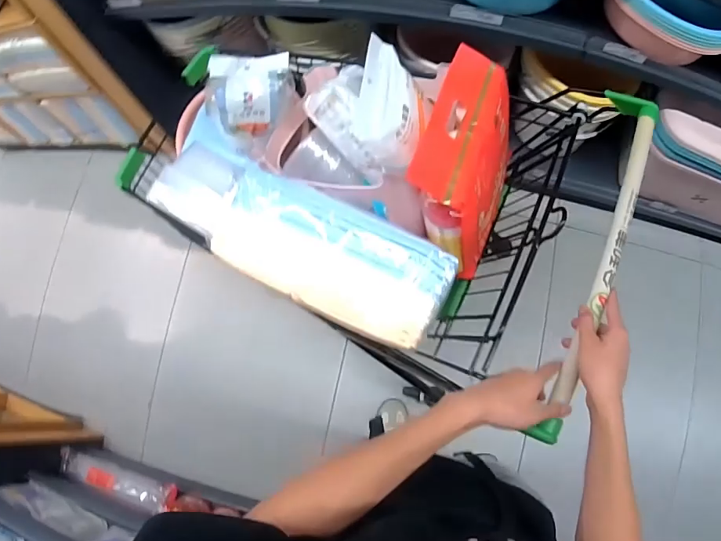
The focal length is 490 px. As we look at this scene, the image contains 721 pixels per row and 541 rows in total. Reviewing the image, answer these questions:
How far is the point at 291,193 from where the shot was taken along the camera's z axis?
651 millimetres

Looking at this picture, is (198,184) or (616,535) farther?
(198,184)

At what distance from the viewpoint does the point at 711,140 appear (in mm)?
981

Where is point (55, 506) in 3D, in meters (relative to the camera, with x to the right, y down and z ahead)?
(-0.759, 0.556, 0.909)

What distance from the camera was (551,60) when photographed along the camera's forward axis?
3.542 ft

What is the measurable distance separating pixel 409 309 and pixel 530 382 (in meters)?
0.173

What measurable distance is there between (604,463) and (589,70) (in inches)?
39.55

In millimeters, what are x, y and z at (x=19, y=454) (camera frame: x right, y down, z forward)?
(-1022, 519, 1095)

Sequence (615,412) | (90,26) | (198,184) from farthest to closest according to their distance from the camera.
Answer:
(90,26) > (198,184) > (615,412)

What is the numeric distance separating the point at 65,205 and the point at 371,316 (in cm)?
163.5

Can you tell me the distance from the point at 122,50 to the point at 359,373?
1.208 m

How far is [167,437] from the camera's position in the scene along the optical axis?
54.00 inches

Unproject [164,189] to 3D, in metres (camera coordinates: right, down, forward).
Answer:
(-0.326, -0.137, 0.753)

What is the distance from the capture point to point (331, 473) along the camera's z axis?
1.358 ft

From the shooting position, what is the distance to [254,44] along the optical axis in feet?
4.207

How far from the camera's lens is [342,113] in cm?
71.9

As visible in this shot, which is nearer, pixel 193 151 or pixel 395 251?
pixel 395 251

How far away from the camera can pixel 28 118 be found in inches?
59.54

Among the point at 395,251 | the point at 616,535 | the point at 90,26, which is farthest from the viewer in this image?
the point at 90,26

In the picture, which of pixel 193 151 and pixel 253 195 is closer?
pixel 253 195

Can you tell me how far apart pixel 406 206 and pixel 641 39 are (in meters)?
0.691

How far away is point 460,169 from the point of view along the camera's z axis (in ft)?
2.010

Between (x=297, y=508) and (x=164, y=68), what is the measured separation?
1373mm
